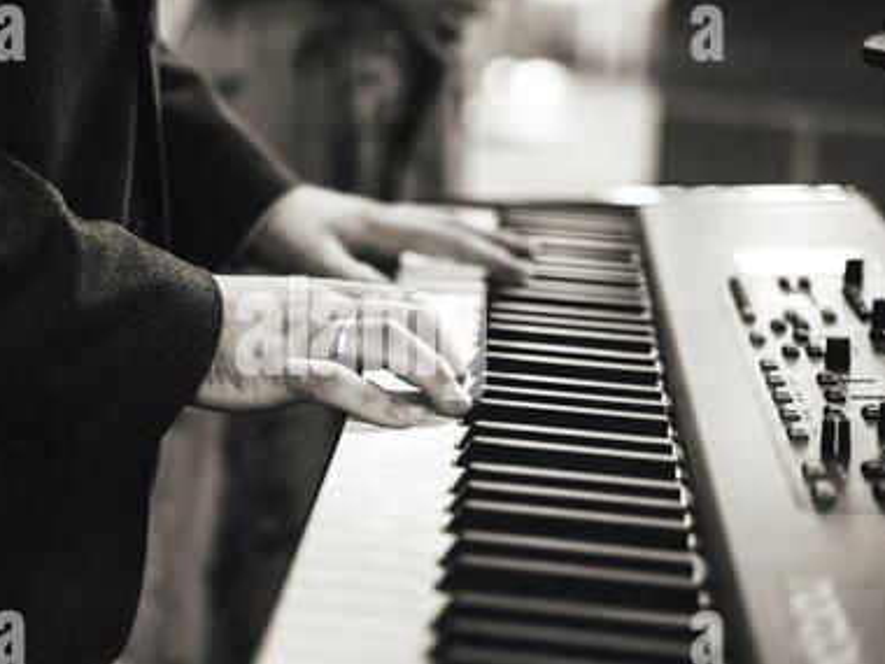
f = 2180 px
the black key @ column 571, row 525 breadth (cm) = 1.0
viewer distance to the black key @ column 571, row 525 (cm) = 80.9
